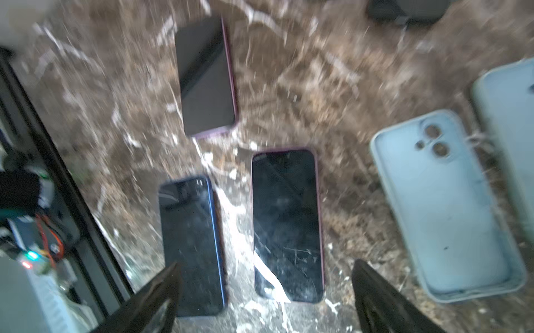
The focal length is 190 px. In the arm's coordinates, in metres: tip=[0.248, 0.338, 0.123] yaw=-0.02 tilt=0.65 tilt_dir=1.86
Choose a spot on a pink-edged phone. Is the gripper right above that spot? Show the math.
Pink-edged phone: pixel (287, 224)
Going straight down, the gripper lands at: (287, 231)
Error right in the picture ~ 0.000 m
Error up in the picture ~ 0.007 m
Picture right, in the arm's axes = (cos(yaw), sin(yaw)) = (cos(-0.02), sin(-0.02)) = (1.000, -0.020)
Picture up, in the arm's axes = (-sin(yaw), cos(yaw)) = (0.020, 1.000)
Move = error right * picture right + error up * picture up = 0.000 * (1.000, -0.020) + 0.007 * (0.020, 1.000) = (0.000, 0.007) m
New position = tip + move = (0.248, 0.338) + (0.000, 0.007) = (0.248, 0.345) m
Distance to move = sqrt(0.000**2 + 0.007**2) = 0.007 m
Lined up (within 0.02 m)? 0.007 < 0.02, so yes
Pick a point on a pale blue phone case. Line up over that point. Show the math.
Pale blue phone case: pixel (442, 207)
Going straight down, the gripper lands at: (287, 231)
Error right in the picture ~ 0.143 m
Error up in the picture ~ 0.025 m
Picture right, in the arm's axes = (cos(yaw), sin(yaw)) = (cos(-0.02), sin(-0.02)) = (1.000, -0.020)
Picture up, in the arm's axes = (-sin(yaw), cos(yaw)) = (0.020, 1.000)
Move = error right * picture right + error up * picture up = 0.143 * (1.000, -0.020) + 0.025 * (0.020, 1.000) = (0.143, 0.022) m
New position = tip + move = (0.248, 0.338) + (0.143, 0.022) = (0.391, 0.360) m
Distance to move = sqrt(0.143**2 + 0.022**2) = 0.145 m
Already lined up (within 0.02 m)? 0.145 >= 0.02, so no
